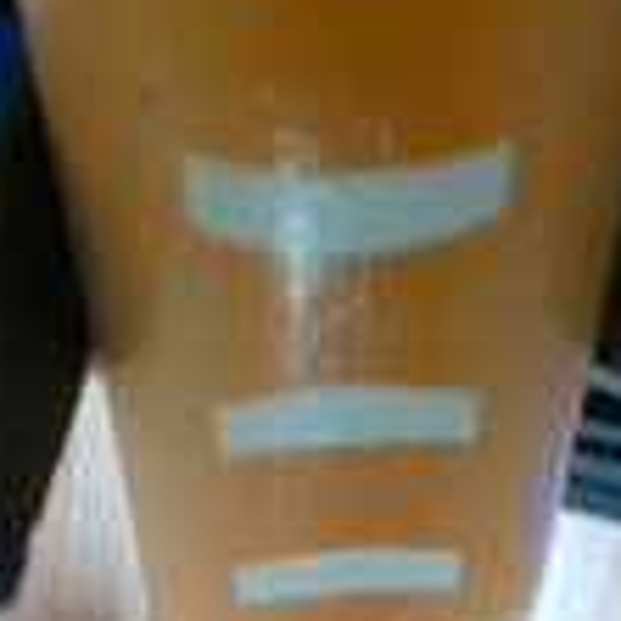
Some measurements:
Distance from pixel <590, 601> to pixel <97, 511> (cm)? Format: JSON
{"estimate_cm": 24.8}
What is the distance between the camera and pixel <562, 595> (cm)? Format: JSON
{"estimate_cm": 34.6}
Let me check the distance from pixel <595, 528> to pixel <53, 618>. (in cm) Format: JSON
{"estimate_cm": 28.2}
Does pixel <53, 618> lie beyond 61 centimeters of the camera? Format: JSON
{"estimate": false}
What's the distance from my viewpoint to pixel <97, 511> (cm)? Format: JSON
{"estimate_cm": 35.4}
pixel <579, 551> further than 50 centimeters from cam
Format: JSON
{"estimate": false}
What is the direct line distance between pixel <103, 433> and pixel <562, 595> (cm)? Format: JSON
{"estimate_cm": 23.4}
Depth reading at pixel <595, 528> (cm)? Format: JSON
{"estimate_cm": 33.3}
